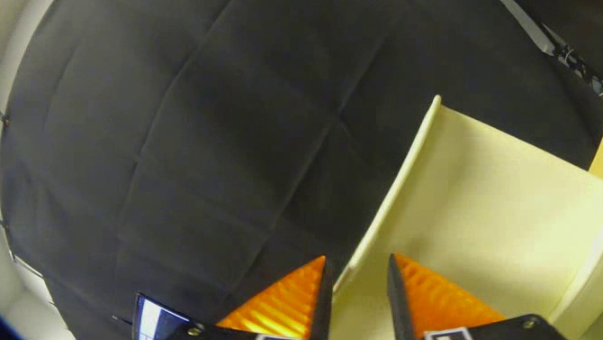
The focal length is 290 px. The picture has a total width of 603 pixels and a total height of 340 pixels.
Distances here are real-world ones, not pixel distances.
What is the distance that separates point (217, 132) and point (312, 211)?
304 millimetres

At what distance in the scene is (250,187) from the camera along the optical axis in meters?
0.678

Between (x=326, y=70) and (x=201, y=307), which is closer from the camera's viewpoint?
(x=326, y=70)

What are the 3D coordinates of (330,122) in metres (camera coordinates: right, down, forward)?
(0.063, -0.121, 0.643)

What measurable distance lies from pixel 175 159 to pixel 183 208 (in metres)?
0.141

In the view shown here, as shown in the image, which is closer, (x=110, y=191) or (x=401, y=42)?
(x=401, y=42)

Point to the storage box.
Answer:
(491,211)

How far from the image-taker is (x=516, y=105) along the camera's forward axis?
59.9 cm

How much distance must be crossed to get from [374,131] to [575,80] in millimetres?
676

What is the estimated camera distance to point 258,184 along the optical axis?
0.676 m

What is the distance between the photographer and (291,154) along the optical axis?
2.176ft

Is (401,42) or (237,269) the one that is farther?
(237,269)

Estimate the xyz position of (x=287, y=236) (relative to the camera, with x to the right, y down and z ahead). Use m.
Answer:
(-0.038, 0.188, 0.713)

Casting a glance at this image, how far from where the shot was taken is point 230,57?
0.617 m

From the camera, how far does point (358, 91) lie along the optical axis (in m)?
0.621

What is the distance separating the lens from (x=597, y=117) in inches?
22.77

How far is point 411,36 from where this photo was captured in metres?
0.575

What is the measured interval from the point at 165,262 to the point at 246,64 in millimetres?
647
